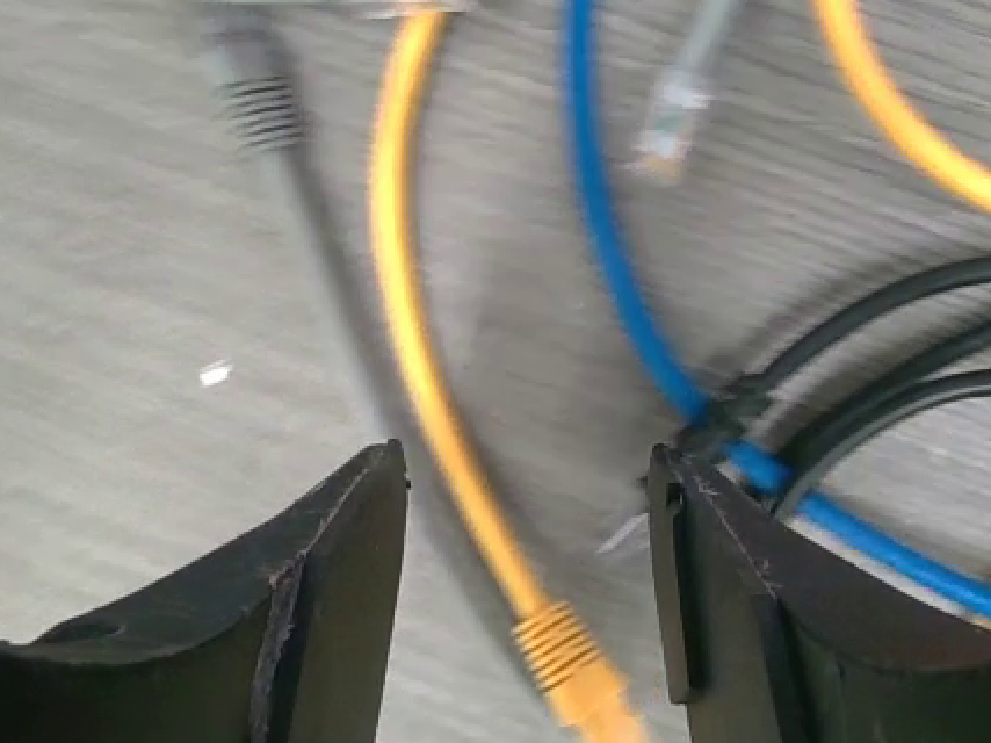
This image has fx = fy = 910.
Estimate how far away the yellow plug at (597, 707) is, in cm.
17.4
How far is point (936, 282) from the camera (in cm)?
17.5
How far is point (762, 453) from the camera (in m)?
0.184
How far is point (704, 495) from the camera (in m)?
0.118
